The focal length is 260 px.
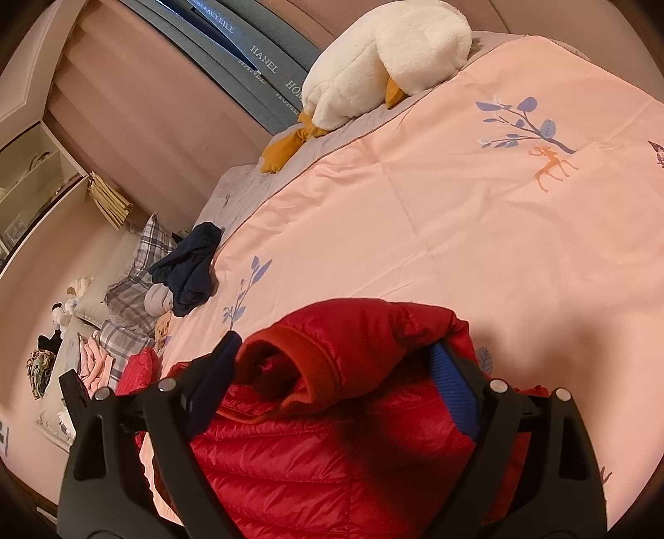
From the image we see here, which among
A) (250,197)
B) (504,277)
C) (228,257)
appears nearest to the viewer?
(504,277)

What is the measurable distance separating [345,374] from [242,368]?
4.9 centimetres

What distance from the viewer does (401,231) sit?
29.9 centimetres

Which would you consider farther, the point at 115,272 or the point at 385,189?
the point at 115,272

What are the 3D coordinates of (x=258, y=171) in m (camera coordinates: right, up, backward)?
(-0.315, 0.398, -1.004)

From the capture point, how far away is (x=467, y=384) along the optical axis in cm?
7.2

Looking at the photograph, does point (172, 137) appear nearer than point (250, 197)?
No

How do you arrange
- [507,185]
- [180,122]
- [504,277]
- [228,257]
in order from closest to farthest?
1. [504,277]
2. [507,185]
3. [228,257]
4. [180,122]

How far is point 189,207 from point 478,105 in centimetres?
158.2

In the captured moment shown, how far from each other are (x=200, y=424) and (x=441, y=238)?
0.256m

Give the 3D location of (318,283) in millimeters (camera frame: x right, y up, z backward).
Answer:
(-19, -27, -354)

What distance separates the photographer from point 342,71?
446mm

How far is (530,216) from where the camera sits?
17.9 cm

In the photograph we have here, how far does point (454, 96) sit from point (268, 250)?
0.497 meters

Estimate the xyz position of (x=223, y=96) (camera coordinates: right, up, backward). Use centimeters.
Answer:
(-52.5, 80.8, -94.6)

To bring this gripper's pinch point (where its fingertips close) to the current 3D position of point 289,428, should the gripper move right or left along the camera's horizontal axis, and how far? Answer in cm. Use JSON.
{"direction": "left", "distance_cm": 2.4}

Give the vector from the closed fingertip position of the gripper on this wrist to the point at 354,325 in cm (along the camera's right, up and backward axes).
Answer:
(0.7, 1.3, 3.3)

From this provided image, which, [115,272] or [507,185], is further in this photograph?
[115,272]

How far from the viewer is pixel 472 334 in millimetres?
171

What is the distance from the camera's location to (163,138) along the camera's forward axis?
1.063 meters

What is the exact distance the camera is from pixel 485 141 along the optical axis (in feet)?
0.897

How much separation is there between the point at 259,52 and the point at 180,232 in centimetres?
123.7

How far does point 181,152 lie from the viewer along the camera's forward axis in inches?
45.05

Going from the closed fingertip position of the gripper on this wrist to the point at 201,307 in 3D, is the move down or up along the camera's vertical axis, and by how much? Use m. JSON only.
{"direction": "down", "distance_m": 0.091}

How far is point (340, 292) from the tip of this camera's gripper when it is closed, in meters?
0.182

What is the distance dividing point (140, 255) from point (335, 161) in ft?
3.901

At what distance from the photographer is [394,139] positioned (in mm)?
409
